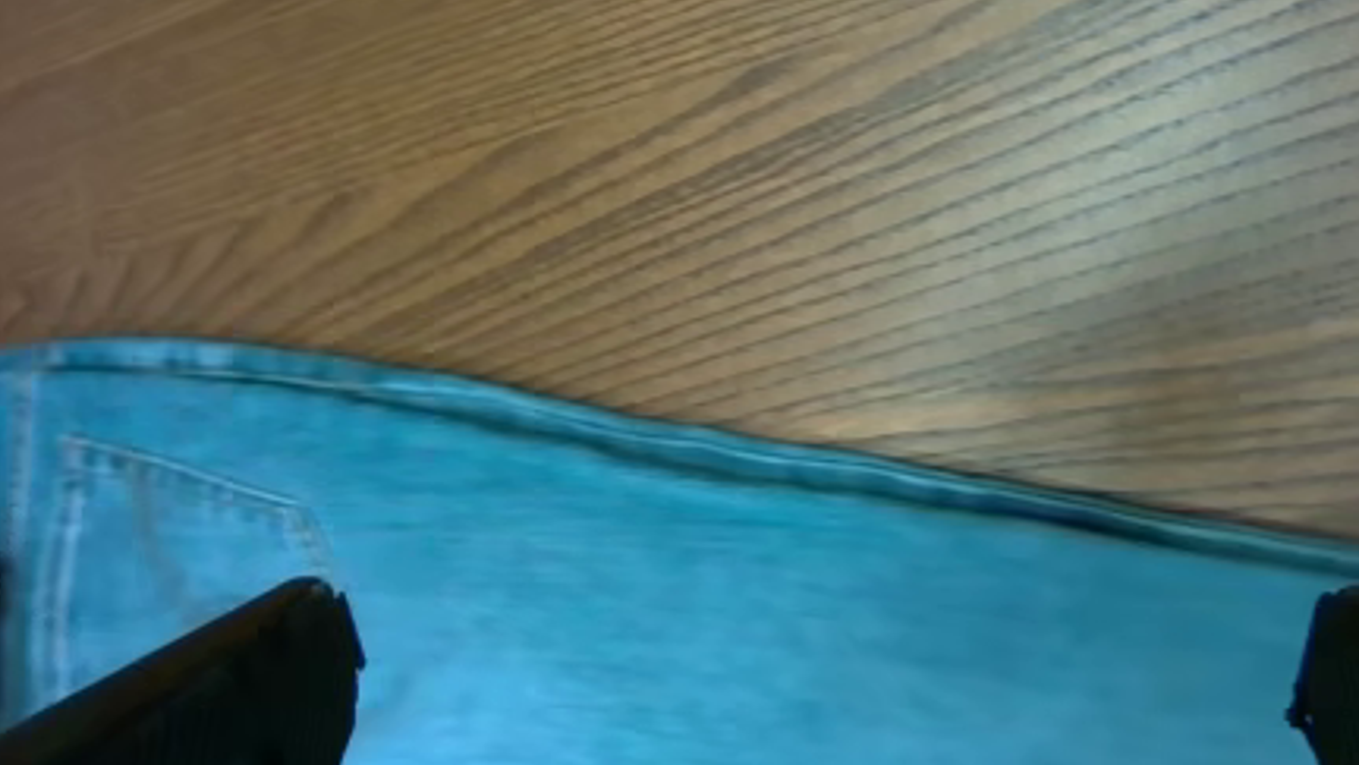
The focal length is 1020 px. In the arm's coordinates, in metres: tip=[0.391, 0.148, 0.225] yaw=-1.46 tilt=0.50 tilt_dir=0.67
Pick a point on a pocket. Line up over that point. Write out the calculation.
Pocket: at (184, 539)
Where the gripper would land: (1039, 366)
Gap right in the picture ≈ -0.328 m
Gap up in the picture ≈ -0.080 m
Picture right, in the arm's axes = (cos(yaw), sin(yaw)) = (cos(-1.46), sin(-1.46)) = (0.111, -0.994)
Picture up, in the arm's axes = (-sin(yaw), cos(yaw)) = (0.994, 0.111)
Move = gap right · picture right + gap up · picture up = -0.328 · (0.111, -0.994) + (-0.080) · (0.994, 0.111) = (-0.116, 0.317) m
New position = tip + move = (0.391, 0.148) + (-0.116, 0.317) = (0.275, 0.465) m
Length of the move = √((-0.116)² + 0.317²) = 0.338 m
Lined up before moving (within 0.02 m)? 0.338 ≥ 0.02, so no
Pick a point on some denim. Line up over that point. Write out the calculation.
Denim: at (715, 631)
Where the gripper would land: (1039, 366)
Gap right in the picture ≈ -0.107 m
Gap up in the picture ≈ -0.095 m
Picture right, in the arm's axes = (cos(yaw), sin(yaw)) = (cos(-1.46), sin(-1.46)) = (0.111, -0.994)
Picture up, in the arm's axes = (-sin(yaw), cos(yaw)) = (0.994, 0.111)
Move = gap right · picture right + gap up · picture up = -0.107 · (0.111, -0.994) + (-0.095) · (0.994, 0.111) = (-0.106, 0.096) m
New position = tip + move = (0.391, 0.148) + (-0.106, 0.096) = (0.285, 0.244) m
Length of the move = √((-0.106)² + 0.096²) = 0.143 m
Lined up before moving (within 0.02 m)? 0.143 ≥ 0.02, so no
